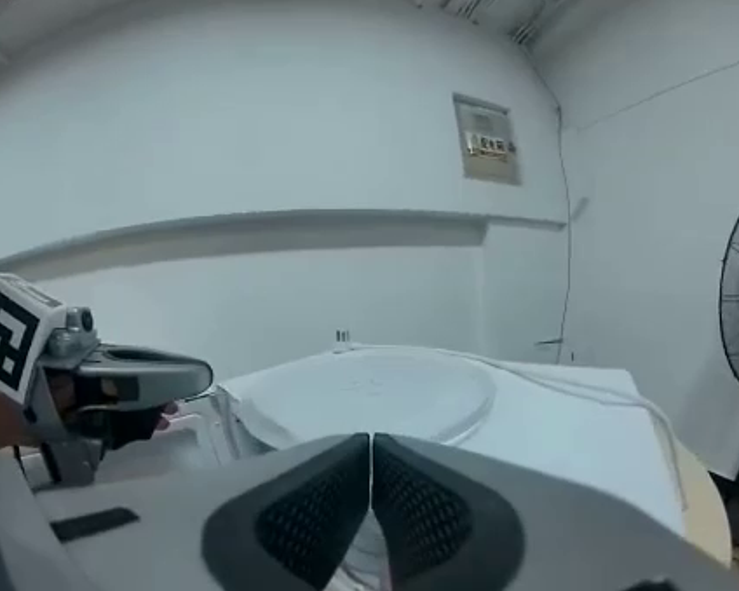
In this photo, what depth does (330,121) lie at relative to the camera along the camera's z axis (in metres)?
1.117

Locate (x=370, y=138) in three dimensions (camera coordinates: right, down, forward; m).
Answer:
(0.001, -0.756, 1.169)

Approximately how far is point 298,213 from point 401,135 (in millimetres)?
648

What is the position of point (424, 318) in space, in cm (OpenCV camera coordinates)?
(29.7, 12.2, 140.3)

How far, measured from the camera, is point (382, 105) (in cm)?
117.8

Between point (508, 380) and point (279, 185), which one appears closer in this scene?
point (508, 380)

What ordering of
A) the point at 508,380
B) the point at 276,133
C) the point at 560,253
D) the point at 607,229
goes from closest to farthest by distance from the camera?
the point at 508,380, the point at 276,133, the point at 607,229, the point at 560,253

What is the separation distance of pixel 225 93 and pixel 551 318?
2.204m

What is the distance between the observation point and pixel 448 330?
56.88 inches

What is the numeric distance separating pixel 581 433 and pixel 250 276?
1.267 m

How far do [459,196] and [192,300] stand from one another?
141.5 centimetres

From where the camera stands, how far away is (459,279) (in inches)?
57.24

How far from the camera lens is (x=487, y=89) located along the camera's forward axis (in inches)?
52.64

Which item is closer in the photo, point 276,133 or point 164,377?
point 164,377

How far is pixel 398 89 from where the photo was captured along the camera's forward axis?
1.196 m

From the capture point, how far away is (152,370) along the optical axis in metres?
0.153

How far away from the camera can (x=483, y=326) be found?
1504 mm

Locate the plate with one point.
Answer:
(375, 380)
